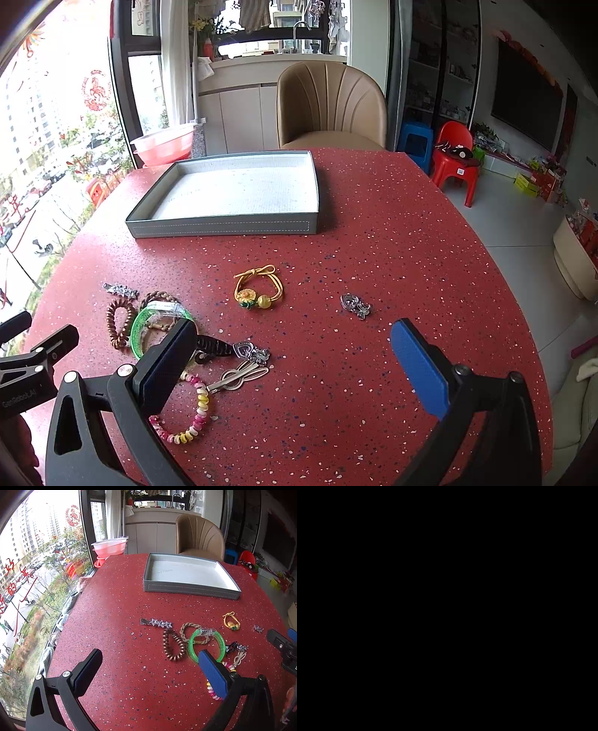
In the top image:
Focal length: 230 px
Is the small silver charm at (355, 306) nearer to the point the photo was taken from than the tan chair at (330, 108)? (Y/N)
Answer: Y.
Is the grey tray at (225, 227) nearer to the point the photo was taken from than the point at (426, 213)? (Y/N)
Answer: Y.
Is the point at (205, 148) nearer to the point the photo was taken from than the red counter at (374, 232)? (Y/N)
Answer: N.
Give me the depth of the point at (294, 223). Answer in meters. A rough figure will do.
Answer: 0.28
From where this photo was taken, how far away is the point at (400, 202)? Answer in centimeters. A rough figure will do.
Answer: 36
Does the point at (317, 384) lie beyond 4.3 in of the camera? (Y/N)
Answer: Y.
